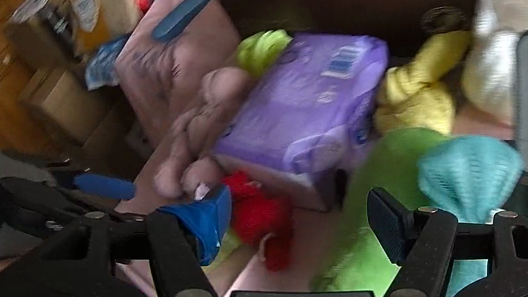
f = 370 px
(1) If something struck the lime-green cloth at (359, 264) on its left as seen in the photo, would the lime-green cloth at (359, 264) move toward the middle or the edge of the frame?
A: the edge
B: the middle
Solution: A
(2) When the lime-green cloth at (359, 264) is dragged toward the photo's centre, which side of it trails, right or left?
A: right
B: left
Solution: A
